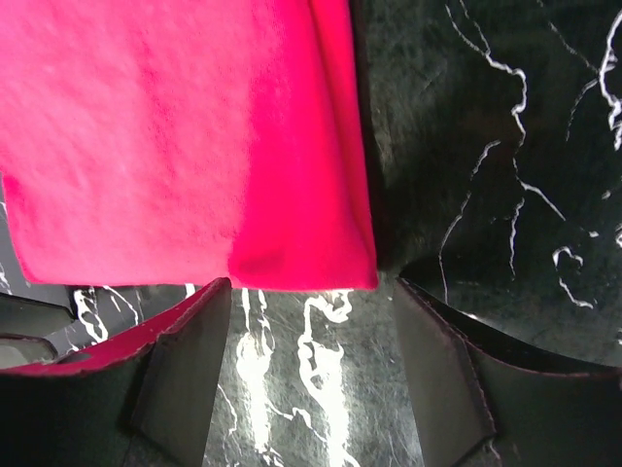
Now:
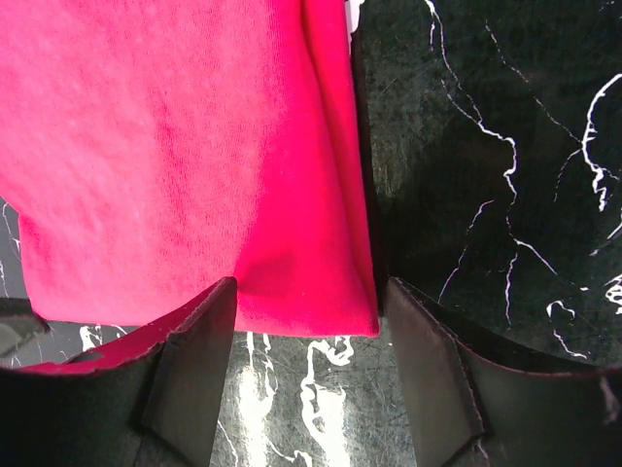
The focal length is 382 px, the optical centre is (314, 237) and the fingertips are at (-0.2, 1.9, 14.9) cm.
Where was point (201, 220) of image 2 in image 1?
[190, 171]
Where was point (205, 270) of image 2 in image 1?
[195, 224]
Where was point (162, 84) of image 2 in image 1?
[143, 22]
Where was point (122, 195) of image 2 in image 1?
[107, 147]
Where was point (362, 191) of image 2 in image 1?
[361, 138]
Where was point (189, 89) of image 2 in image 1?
[171, 27]
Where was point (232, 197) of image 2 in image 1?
[222, 145]
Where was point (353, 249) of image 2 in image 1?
[351, 201]
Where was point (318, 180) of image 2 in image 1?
[313, 122]
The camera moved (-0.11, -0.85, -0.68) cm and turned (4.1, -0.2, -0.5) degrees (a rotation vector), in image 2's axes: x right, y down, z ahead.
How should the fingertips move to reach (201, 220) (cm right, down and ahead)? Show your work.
In image 1: (190, 171)
Lens distortion: small
Without the rotation = (190, 171) rotated by (-4.1, 0.2, 0.5) degrees = (193, 198)
Shift in y = 198 - 220 = -22 px
Pixels from centre = 198 - 237 = -39 px
Depth = (focal length * move down - pixels from centre * move ahead) / shift = (382 * (-0.85) - (-39) * (-0.68)) / (-22) = (-324.7 - 26.52) / (-22) = -351.22 / (-22) = 16.0 cm
Right of the camera = (x - centre x) * depth / focal length = (201 - 314) * 16.0 / 382 = -4.7 cm
Down from the camera = (y - centre y) * depth / focal length = (220 - 237) * 16.0 / 382 = -0.7 cm
Offset = (right, down, depth) - fingertips = (-4.7, -0.7, 16.0) - (-0.2, 1.9, 14.9) = (-4.5, -2.6, 1.1) cm
If I closed now, would that point be between the fingertips? no
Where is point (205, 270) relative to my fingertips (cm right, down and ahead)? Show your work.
In image 1: (195, 224)
Lens distortion: small
Without the rotation = (195, 224) rotated by (-4.1, 0.2, 0.5) degrees = (196, 250)
Shift in y = 250 - 270 = -20 px
Pixels from centre = 250 - 237 = 13 px
Depth = (focal length * move down - pixels from centre * move ahead) / shift = (382 * (-0.85) - 13 * (-0.68)) / (-20) = (-324.7 - (-8.84)) / (-20) = -315.86 / (-20) = 15.8 cm
Right of the camera = (x - centre x) * depth / focal length = (205 - 314) * 15.8 / 382 = -4.5 cm
Down from the camera = (y - centre y) * depth / focal length = (270 - 237) * 15.8 / 382 = 1.4 cm
Offset = (right, down, depth) - fingertips = (-4.5, 1.4, 15.8) - (-0.2, 1.9, 14.9) = (-4.3, -0.5, 0.9) cm
If I closed now, would that point be between the fingertips? maybe
